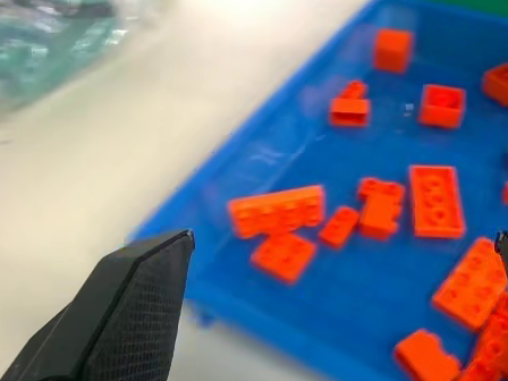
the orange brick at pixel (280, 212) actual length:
6.1cm
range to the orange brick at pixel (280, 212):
29.0cm
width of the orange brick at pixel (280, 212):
2.6cm
